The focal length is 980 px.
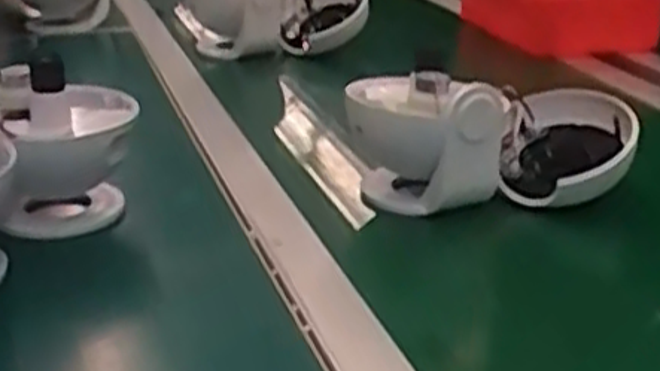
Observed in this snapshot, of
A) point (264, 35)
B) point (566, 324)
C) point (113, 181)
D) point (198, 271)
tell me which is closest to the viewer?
point (198, 271)

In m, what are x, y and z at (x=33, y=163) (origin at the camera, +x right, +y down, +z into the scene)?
(-0.188, -0.014, 0.619)

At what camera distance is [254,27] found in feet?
3.506

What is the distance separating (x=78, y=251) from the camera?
0.653 m

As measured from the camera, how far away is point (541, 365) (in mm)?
830

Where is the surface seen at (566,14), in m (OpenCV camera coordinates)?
(0.277, -0.201, 1.159)

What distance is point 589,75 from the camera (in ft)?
3.739

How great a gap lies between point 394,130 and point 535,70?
445 millimetres

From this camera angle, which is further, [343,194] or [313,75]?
[313,75]

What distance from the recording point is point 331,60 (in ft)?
3.891

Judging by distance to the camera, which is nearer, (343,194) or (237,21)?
(343,194)

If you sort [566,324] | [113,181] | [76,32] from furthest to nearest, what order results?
[76,32], [566,324], [113,181]

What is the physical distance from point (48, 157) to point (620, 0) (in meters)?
0.745

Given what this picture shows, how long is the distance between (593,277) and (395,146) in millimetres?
192

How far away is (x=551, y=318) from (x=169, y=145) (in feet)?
1.118

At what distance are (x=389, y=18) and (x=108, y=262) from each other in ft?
2.159

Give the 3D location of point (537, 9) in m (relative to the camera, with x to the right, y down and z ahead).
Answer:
(0.243, -0.207, 1.162)

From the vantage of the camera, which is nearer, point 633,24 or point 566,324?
point 566,324

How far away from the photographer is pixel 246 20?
41.96 inches

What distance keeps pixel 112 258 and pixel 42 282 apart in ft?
0.152

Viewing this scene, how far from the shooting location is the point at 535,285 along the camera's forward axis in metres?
0.795

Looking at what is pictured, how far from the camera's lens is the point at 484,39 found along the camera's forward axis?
122.6 centimetres

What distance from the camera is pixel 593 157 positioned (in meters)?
0.729
